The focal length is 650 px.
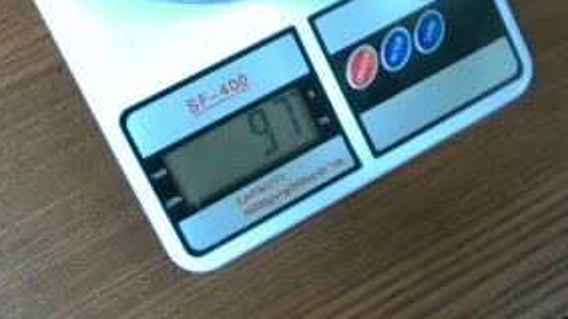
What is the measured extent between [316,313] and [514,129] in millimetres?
107

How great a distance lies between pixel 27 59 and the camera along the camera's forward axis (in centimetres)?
22.9

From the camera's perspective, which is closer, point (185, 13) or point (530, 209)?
point (185, 13)

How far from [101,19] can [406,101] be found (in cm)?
11.0

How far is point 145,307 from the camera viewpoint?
0.235 metres

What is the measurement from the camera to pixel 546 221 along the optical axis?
0.264 meters

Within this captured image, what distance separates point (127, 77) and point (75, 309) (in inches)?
3.34

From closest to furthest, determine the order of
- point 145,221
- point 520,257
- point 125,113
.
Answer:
point 125,113
point 145,221
point 520,257

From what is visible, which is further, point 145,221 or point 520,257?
point 520,257

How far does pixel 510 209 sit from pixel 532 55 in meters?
0.063

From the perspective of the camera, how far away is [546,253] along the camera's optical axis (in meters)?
0.264

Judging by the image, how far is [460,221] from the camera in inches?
10.14

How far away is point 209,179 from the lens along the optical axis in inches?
8.70

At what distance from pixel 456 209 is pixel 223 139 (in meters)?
0.098

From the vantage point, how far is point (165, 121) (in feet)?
0.709

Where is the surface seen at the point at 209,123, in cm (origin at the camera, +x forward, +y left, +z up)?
(21.9, 2.5, 1.2)

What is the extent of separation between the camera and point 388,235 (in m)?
0.252

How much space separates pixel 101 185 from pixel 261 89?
68 millimetres

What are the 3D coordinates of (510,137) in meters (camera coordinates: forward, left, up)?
(0.262, -0.090, 0.009)

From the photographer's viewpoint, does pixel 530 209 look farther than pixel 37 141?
Yes

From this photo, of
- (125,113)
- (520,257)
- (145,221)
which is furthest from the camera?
(520,257)

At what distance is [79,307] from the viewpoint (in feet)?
0.757

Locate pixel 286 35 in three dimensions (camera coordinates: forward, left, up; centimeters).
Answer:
(22.3, -0.1, 4.3)
